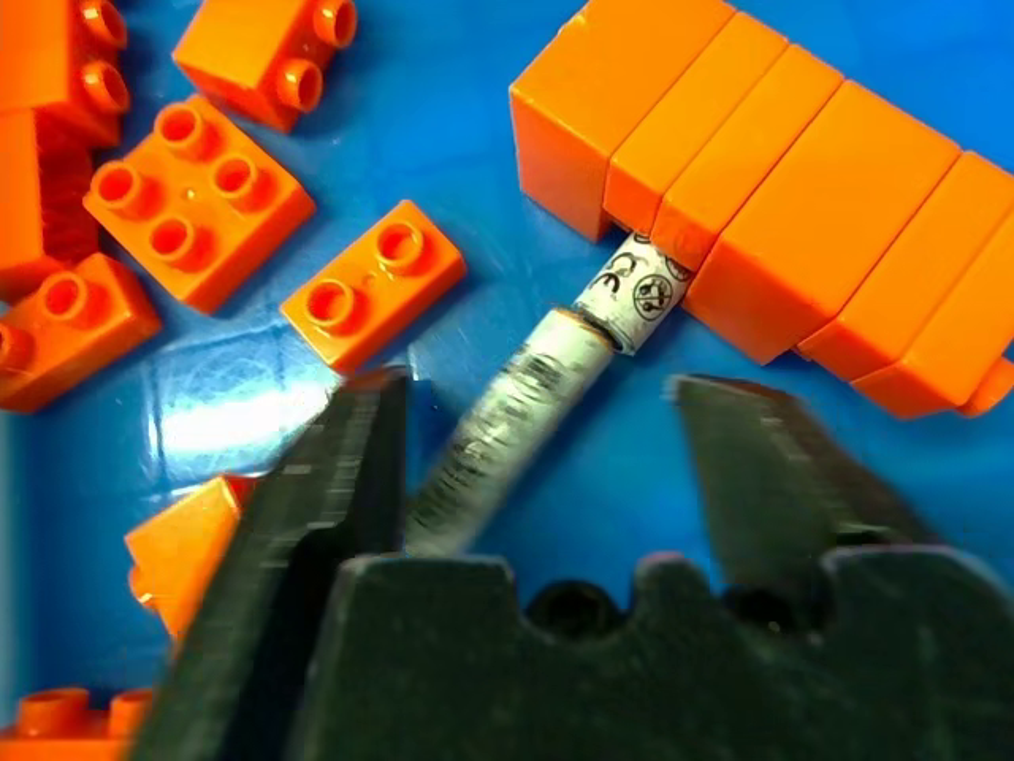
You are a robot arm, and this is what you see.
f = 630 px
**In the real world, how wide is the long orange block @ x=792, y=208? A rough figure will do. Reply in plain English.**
roughly 2 centimetres

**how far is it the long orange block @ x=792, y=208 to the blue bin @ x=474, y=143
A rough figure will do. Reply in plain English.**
roughly 7 centimetres

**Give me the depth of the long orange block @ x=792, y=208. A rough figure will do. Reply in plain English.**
Depth: 9 centimetres.

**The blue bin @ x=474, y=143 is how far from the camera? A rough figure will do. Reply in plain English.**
13 centimetres, roughly.

